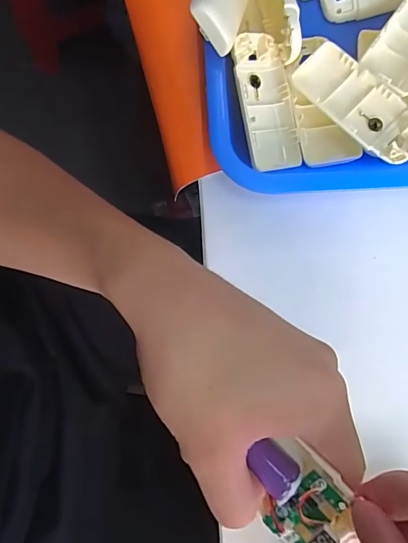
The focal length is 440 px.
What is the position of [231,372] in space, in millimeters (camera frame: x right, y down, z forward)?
(11, 40, 192)

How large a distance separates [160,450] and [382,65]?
446 millimetres

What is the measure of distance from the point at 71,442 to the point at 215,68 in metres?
0.360

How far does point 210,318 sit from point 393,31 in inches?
11.43

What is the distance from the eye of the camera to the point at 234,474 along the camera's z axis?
206 mm

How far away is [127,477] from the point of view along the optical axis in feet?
1.669

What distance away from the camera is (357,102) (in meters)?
0.334

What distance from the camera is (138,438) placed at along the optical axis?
52.2 centimetres

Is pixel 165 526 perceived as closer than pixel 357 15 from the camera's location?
No

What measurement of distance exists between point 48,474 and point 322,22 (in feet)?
1.506

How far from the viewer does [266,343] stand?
0.205 metres

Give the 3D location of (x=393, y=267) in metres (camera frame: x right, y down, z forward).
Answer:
(0.147, -0.006, 0.355)

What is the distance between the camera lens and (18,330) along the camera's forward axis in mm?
391

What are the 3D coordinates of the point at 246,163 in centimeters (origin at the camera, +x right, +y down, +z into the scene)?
(3.1, -8.2, 31.9)

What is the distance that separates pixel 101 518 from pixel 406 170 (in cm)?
44.3

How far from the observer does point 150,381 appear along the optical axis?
0.207 m

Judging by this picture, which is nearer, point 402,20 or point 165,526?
point 402,20

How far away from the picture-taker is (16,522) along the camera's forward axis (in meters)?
0.370

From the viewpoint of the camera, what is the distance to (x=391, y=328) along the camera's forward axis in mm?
356
